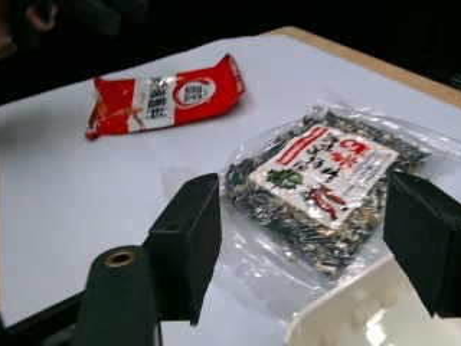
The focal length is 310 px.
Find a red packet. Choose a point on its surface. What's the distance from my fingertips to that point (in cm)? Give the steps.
Where the fingertips would meet: at (300, 191), depth ≈ 11.2 cm
Red packet: at (141, 104), depth ≈ 43.7 cm
Ahead = object depth − fingertip depth = 43.7 − 11.2 = 32.5 cm
Right of the fingertips ≈ -19.6 cm
Down from the fingertips ≈ -10.2 cm
Total distance = √(ahead² + right² + down²) = √(32.5² + (-19.6)² + (-10.2)²) = 39.3 cm
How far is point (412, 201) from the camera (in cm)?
8.5
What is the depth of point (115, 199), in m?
0.316
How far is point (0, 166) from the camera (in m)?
0.371
